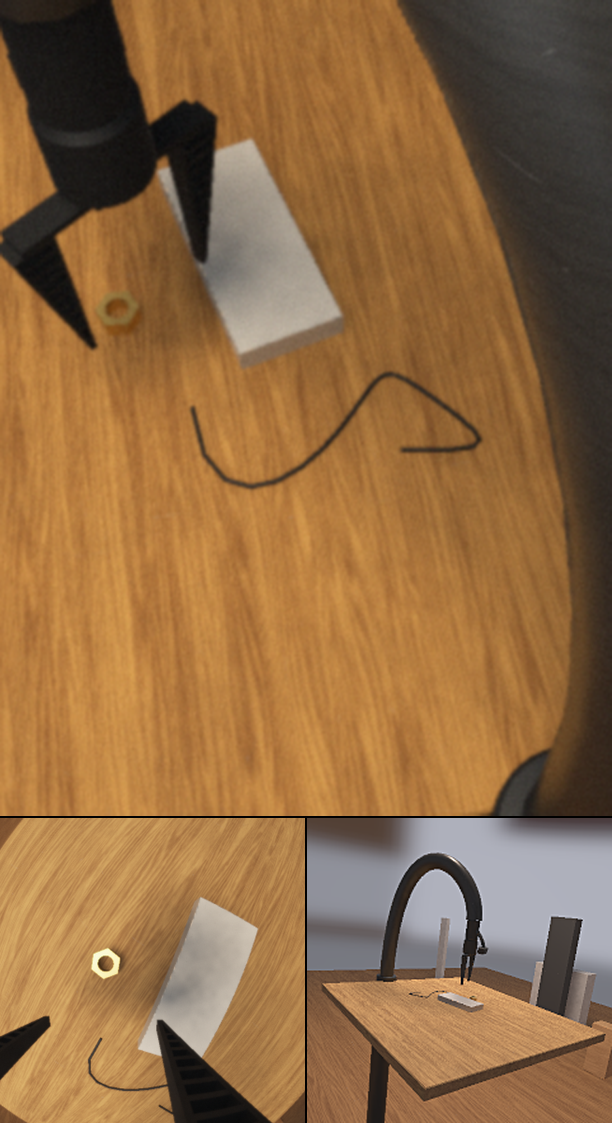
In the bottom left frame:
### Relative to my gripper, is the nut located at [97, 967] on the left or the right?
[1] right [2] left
2

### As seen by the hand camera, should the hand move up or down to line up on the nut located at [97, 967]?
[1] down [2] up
2

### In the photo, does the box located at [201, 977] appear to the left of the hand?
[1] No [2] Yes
1

